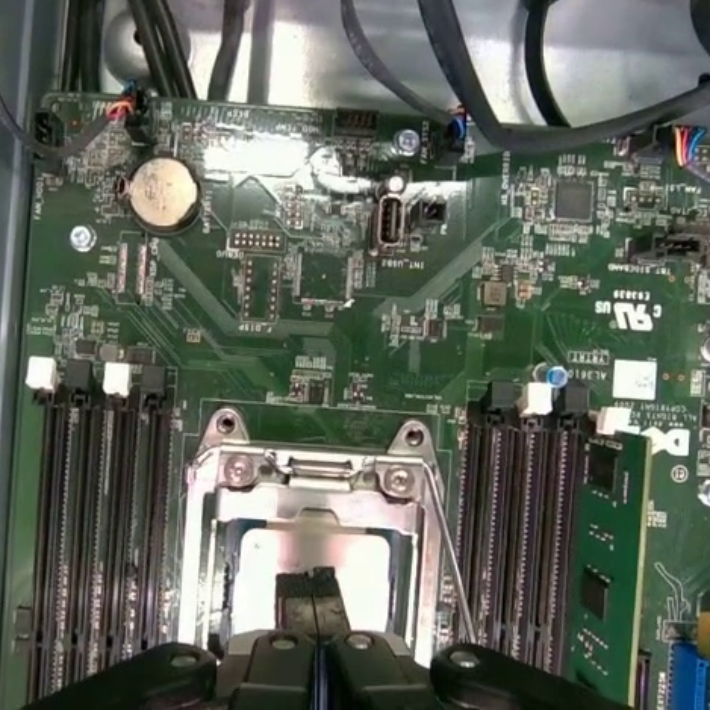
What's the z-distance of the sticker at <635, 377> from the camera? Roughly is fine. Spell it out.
eighteen centimetres
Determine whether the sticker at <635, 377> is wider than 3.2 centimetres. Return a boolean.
false
